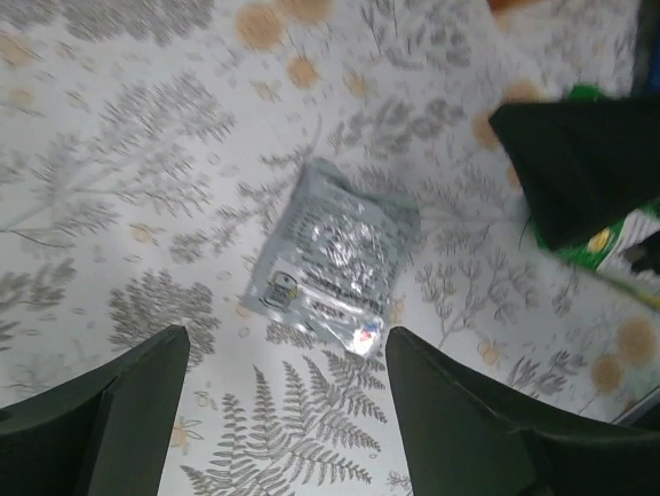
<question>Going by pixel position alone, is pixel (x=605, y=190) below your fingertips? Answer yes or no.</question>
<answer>No.</answer>
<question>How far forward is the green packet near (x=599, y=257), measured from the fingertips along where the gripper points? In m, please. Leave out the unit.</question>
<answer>0.131</answer>
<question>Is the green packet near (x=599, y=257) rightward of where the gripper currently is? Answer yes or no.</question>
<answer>Yes.</answer>
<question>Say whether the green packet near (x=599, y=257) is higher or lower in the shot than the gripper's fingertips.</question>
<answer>Higher.</answer>
